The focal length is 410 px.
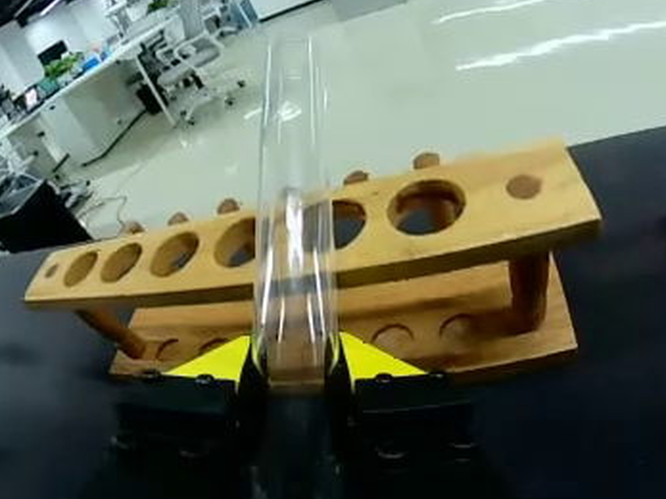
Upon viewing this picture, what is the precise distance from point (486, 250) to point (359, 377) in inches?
1.71

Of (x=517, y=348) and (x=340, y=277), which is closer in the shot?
(x=340, y=277)

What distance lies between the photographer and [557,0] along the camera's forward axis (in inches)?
84.59

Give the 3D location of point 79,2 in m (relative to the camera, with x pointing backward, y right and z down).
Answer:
(-4.287, -3.741, -3.524)

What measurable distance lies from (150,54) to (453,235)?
11.360 feet

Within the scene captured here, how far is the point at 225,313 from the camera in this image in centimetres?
21.0

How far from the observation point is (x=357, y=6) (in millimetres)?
3089

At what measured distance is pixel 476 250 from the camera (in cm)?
9.7

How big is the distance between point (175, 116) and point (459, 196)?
333.0 cm

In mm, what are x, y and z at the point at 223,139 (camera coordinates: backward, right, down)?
(-2354, -669, -668)

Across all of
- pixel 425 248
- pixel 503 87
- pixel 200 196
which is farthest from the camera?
pixel 200 196

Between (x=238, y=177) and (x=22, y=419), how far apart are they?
1.813 m

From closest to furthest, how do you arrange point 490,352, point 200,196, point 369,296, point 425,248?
point 425,248, point 490,352, point 369,296, point 200,196

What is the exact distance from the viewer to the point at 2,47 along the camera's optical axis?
13.132ft

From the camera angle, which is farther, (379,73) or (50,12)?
(50,12)

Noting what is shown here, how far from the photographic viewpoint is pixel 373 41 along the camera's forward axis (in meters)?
2.643

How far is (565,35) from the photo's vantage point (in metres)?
1.822

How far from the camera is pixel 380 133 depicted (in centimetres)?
180.3

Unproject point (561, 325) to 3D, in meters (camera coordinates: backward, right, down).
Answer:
(-0.141, 0.090, 0.033)

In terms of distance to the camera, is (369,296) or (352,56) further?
(352,56)

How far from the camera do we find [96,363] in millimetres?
233

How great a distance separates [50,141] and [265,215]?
4106 millimetres

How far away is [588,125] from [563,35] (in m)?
0.934
